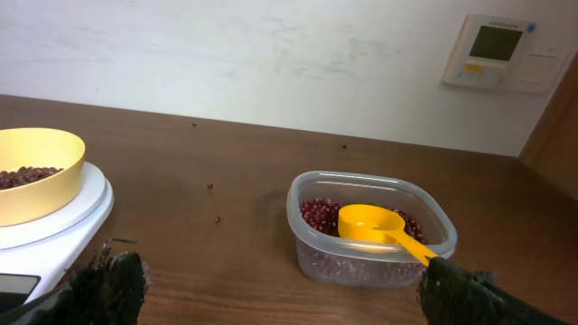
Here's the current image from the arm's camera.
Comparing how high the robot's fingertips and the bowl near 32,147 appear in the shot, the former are lower.
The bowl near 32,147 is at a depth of 31.7 cm.
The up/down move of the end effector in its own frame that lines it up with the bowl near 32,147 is 4.6 cm down.
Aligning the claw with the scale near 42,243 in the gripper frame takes 22.2 cm left and 10.6 cm down.
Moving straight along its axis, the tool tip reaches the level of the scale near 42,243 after 13.6 cm.
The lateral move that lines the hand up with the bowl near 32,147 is 27.9 cm left.
